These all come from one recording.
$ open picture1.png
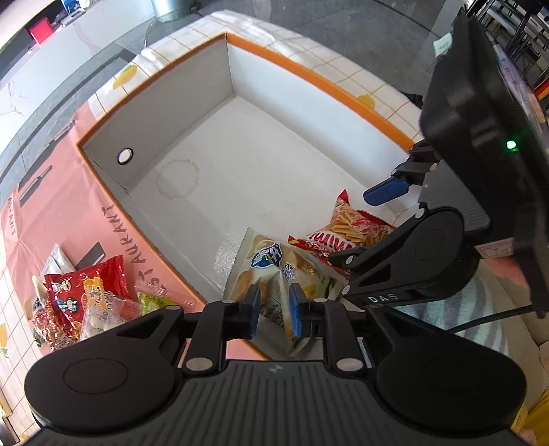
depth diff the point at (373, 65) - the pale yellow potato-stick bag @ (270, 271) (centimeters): 73.0
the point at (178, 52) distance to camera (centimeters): 37.5
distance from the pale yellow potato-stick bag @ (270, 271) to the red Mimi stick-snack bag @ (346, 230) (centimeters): 8.1
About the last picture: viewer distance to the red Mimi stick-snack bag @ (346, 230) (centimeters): 23.1
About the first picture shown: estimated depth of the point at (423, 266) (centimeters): 10.6
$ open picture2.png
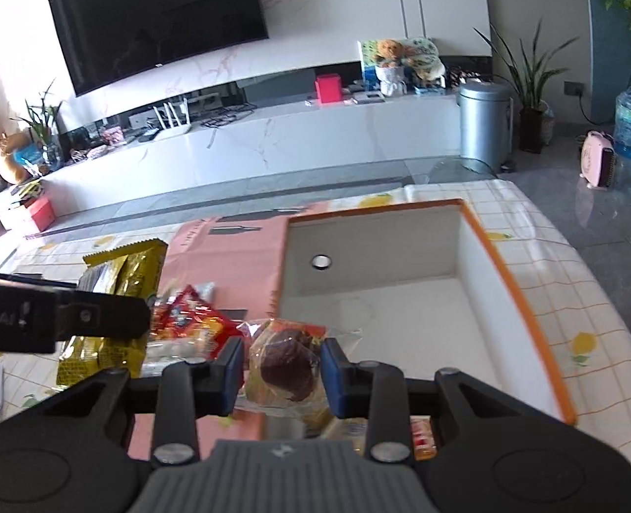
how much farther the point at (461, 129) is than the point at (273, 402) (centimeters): 147.3
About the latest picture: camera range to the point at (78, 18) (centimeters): 140.6
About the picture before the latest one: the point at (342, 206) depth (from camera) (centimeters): 25.8
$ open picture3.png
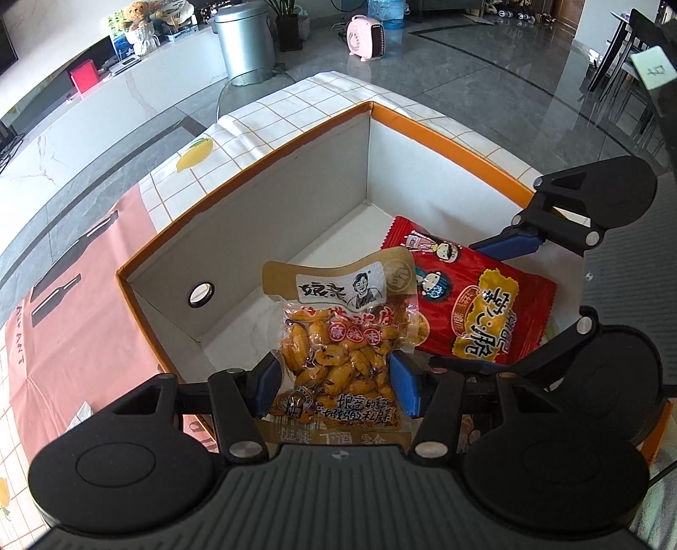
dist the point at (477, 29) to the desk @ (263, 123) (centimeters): 273.4
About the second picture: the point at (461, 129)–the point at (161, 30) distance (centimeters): 158.9
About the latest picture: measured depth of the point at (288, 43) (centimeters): 140.5
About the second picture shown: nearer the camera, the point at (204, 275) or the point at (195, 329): point at (195, 329)
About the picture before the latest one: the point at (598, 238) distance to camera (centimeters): 110.0
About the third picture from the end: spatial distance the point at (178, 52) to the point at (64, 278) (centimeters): 42.7
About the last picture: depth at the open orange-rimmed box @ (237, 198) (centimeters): 18.3
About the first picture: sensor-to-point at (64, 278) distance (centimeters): 21.9
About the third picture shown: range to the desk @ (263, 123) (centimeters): 38.6
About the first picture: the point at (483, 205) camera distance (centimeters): 7.3
